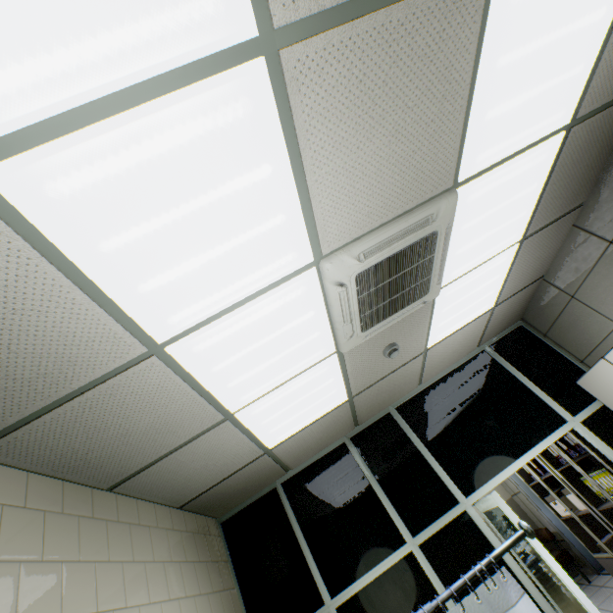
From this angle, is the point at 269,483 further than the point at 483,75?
Yes

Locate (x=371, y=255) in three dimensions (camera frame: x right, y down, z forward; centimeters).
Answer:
(39, -31, 189)

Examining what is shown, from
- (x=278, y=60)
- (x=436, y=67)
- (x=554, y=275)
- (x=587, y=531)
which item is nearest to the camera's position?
(x=278, y=60)

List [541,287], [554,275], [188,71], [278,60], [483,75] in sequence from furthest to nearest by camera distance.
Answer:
[541,287], [554,275], [483,75], [278,60], [188,71]

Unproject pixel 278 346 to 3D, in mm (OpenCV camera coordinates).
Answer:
(-193, 275, 2132)

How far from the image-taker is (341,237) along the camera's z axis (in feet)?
5.83

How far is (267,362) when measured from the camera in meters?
2.19

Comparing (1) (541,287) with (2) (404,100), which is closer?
(2) (404,100)

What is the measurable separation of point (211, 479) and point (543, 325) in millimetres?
4462

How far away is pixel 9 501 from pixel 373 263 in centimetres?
233

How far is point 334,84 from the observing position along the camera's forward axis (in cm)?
123

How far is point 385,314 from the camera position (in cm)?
242

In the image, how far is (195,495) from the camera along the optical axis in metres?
3.00

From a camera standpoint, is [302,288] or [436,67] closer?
[436,67]

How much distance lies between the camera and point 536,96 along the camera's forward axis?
1.82 m

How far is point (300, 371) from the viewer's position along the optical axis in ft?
8.13

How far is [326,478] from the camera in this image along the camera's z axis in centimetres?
377

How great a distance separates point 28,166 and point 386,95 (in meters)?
1.36

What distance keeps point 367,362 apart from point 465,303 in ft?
3.96

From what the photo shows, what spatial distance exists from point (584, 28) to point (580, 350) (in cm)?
357

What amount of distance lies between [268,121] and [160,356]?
1.28 meters

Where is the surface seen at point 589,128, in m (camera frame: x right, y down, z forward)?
(2.05, -1.28, 2.30)

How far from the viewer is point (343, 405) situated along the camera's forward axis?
336 centimetres
